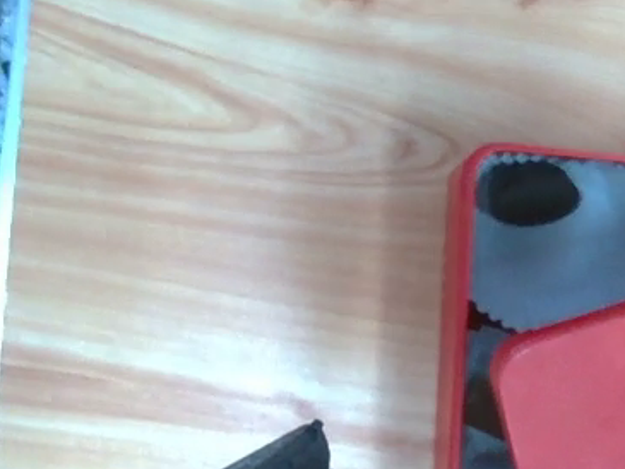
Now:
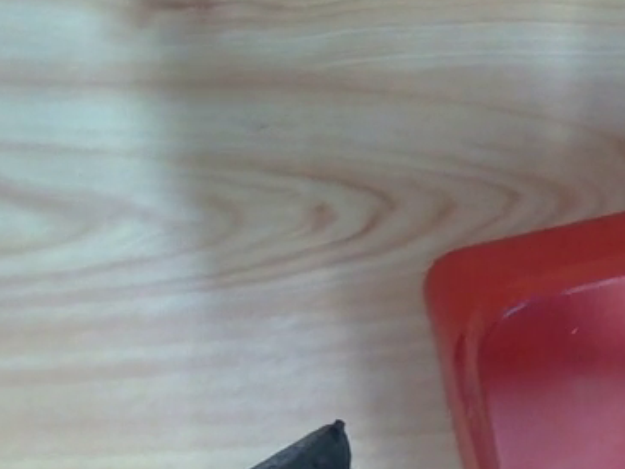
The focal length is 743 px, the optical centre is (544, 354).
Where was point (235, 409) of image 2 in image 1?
[316, 278]
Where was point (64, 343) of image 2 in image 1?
[215, 200]
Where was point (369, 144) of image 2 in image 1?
[449, 106]
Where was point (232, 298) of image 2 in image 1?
[334, 193]
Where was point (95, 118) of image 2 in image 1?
[280, 55]
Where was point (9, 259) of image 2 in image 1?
[199, 134]
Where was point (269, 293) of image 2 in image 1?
[361, 195]
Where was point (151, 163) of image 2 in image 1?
[307, 90]
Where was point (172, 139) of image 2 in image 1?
[324, 77]
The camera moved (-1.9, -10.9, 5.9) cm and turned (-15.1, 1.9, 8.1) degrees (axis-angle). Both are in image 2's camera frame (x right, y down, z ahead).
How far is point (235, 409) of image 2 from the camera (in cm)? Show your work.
Match in image 1: (316, 278)
Lens distortion: small
With the camera's turn undone = (316, 278) rotated by (15.1, -1.9, -8.1) degrees = (251, 107)
Parallax in y = 107 - 409 = -302 px
Pixels from centre = 107 - 354 = -247 px
Depth = (focal length * move down - pixels from centre * move ahead) / parallax = (743 * (-10.9) - (-247) * 5.9) / (-302) = (-8098.7 - (-1457.3)) / (-302) = -6641.4 / (-302) = 22.0 cm
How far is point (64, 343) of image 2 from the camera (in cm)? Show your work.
Match in image 1: (215, 200)
Lens distortion: small
With the camera's turn undone = (215, 200) rotated by (15.1, -1.9, -8.1) degrees = (119, 32)
Parallax in y = 32 - 343 = -311 px
Pixels from centre = 32 - 354 = -322 px
Depth = (focal length * move down - pixels from centre * move ahead) / parallax = (743 * (-10.9) - (-322) * 5.9) / (-311) = (-8098.7 - (-1899.8)) / (-311) = -6198.9 / (-311) = 19.9 cm
